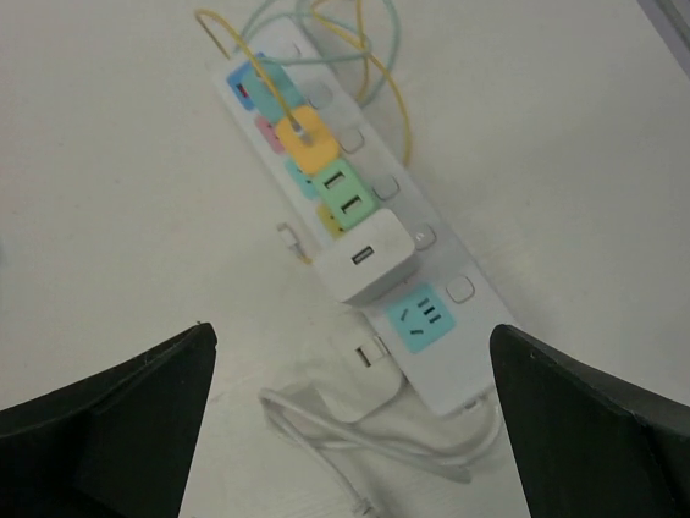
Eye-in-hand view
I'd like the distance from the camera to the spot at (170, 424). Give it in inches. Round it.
Maybe 4 in.
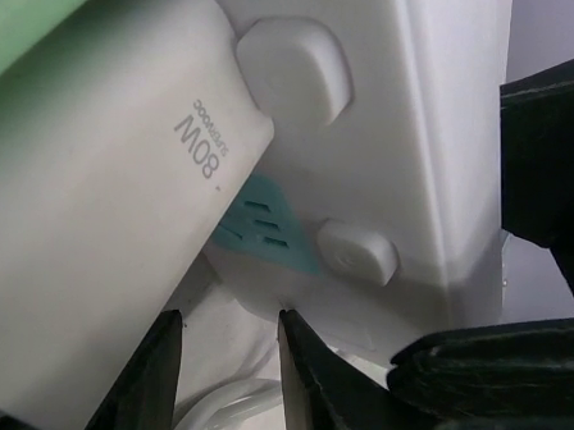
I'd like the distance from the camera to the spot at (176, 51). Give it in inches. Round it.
Maybe 3 in.
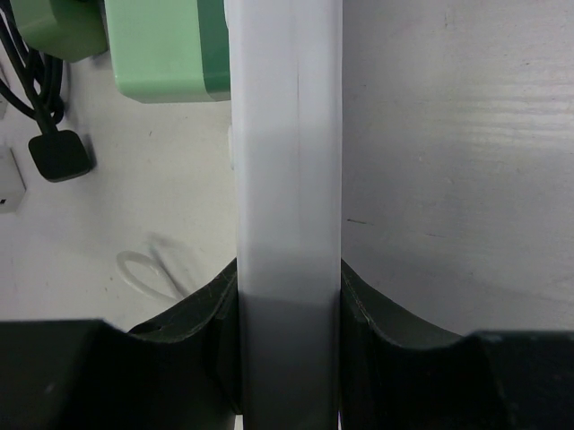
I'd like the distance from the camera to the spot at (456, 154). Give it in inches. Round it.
Maybe 5 in.
